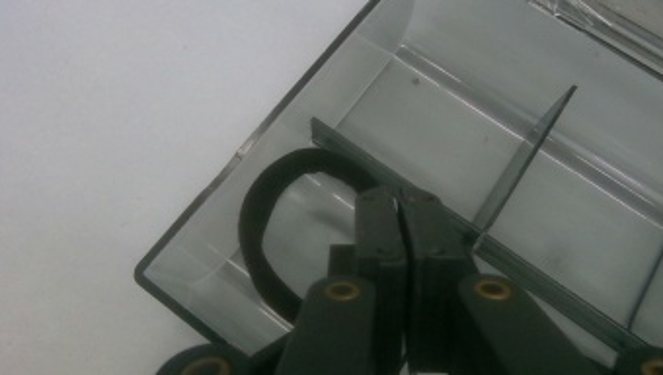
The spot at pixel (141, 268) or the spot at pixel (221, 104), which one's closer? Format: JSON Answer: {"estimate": "spot at pixel (141, 268)"}
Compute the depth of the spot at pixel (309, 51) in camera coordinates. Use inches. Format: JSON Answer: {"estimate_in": 6.5}
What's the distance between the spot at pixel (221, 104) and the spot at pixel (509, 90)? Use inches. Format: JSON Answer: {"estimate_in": 4.2}
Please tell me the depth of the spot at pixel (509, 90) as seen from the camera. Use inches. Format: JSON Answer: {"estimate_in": 6.0}
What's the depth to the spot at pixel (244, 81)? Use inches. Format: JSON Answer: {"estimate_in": 6.4}
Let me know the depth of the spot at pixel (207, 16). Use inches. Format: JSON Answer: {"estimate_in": 6.8}
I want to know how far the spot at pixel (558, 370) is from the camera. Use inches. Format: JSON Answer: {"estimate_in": 2.0}
